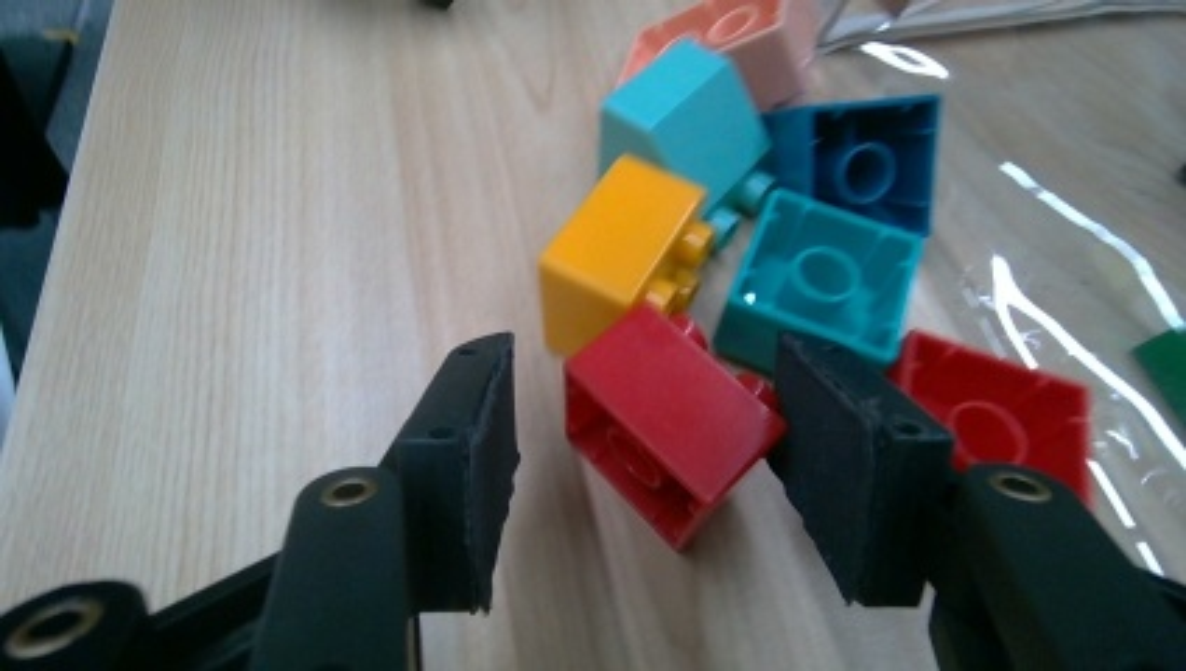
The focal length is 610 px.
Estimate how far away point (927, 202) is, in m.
0.140
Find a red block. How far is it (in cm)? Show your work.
Position in the image: (667, 420)
Edges: (585, 348), (736, 481)
Apparent span = sqrt((736 - 585)**2 + (481 - 348)**2) = 201 px
Actual span ~ 2.6 cm
Distance = focal length * actual span / apparent span = 610 * 2.6 / 201 = 7.9 cm
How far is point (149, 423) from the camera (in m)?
0.124
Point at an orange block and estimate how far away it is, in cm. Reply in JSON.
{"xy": [616, 253], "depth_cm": 10.9}
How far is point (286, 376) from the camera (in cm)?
13.0
